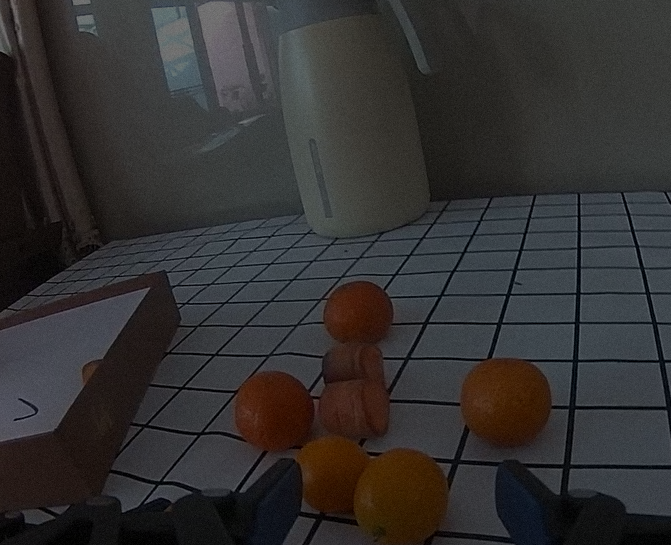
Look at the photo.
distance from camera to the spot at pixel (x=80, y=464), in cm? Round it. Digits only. 23
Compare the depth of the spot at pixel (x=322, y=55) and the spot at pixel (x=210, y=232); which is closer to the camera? spot at pixel (x=322, y=55)
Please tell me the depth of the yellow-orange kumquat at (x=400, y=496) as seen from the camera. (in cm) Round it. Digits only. 17
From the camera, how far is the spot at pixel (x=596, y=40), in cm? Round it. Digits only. 47
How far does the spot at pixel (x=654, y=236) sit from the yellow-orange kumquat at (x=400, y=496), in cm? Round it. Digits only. 33
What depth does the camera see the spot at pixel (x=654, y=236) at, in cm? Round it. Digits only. 37
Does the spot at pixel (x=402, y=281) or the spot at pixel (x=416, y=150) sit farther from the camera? spot at pixel (x=416, y=150)
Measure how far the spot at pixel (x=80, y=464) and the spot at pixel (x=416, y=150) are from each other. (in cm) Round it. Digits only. 41
